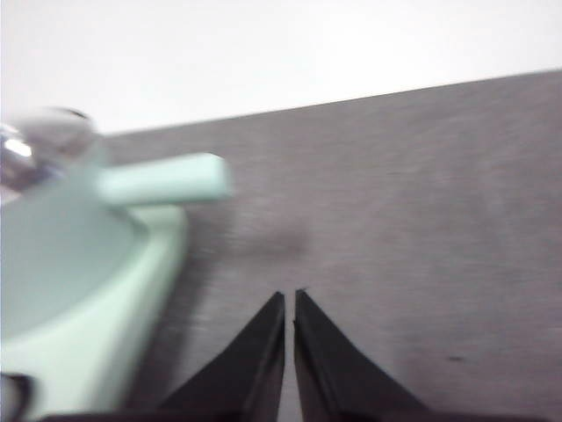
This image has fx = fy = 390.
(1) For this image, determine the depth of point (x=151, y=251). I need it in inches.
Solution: 11.7 inches
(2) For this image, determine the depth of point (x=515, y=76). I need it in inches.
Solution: 25.5 inches
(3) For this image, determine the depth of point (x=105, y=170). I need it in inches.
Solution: 10.4 inches
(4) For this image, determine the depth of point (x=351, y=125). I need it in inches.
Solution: 23.1 inches
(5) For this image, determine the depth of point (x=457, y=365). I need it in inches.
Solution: 9.3 inches
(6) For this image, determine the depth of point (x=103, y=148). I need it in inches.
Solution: 10.8 inches
